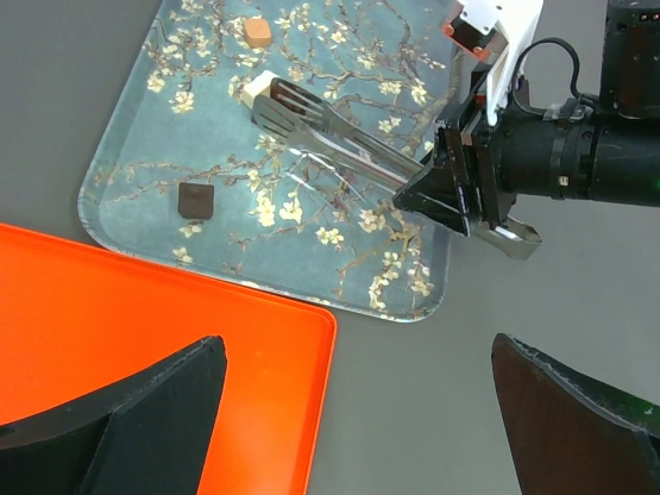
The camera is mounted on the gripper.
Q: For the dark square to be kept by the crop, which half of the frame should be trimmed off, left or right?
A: right
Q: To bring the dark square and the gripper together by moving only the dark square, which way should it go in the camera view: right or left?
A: right
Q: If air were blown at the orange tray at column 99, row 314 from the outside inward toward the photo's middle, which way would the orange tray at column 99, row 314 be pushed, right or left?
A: right
